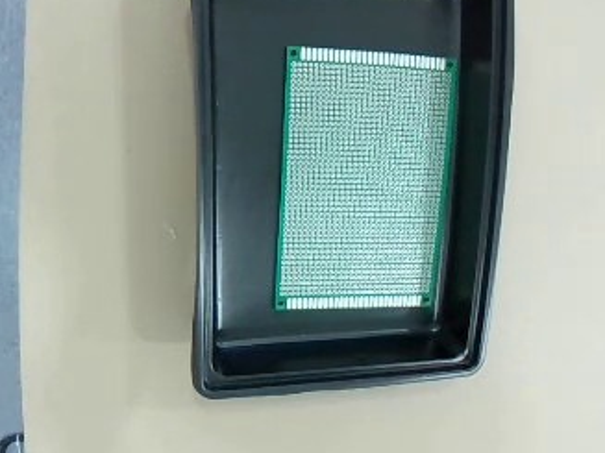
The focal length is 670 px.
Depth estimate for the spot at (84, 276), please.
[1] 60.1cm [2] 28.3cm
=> 2
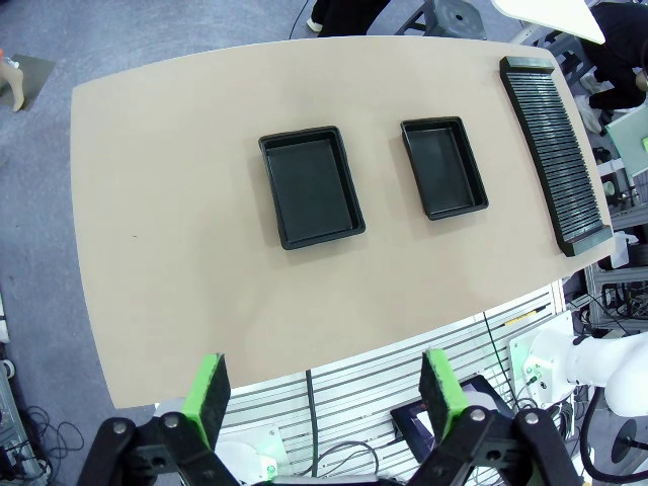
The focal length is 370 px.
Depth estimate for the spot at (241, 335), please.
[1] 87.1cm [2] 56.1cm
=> 2
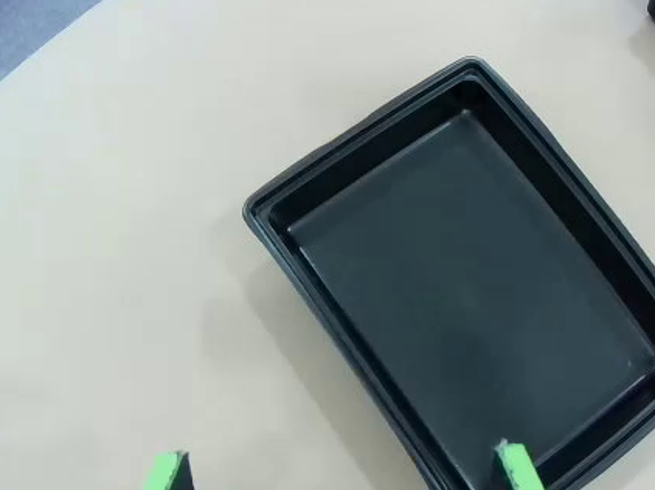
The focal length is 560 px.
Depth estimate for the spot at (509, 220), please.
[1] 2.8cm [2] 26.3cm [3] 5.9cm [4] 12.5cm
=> 2
